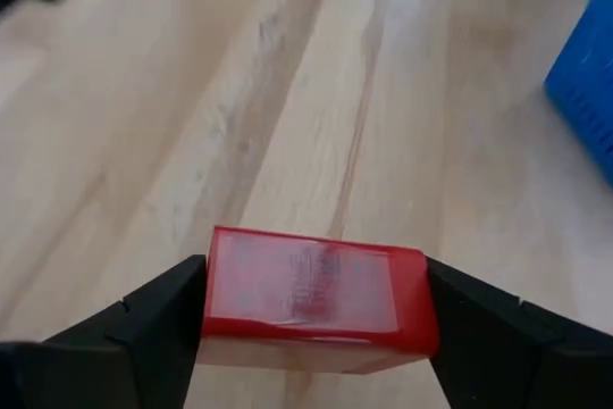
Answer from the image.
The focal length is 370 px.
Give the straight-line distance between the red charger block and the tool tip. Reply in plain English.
0.023m away.
